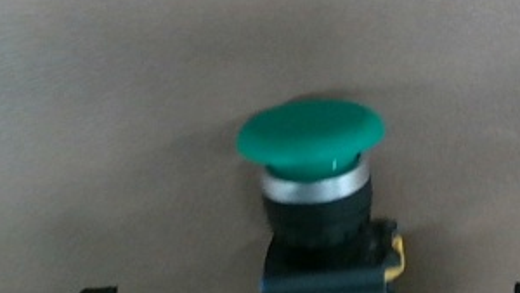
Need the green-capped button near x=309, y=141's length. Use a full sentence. The actual length of the green-capped button near x=309, y=141 is close to 3.8 cm.
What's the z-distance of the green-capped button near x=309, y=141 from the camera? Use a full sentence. The green-capped button near x=309, y=141 appears at a camera distance of 17.7 cm.
